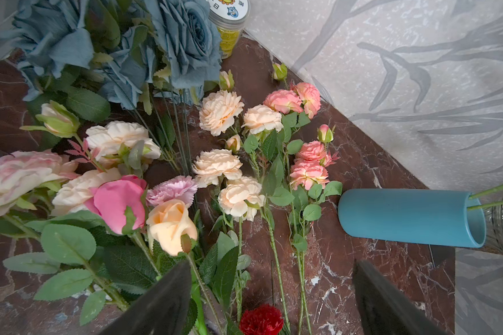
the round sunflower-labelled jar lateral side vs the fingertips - Left
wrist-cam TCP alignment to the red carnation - Left 1 centimeter / down 22 centimeters
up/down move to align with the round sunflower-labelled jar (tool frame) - Up 16 centimeters
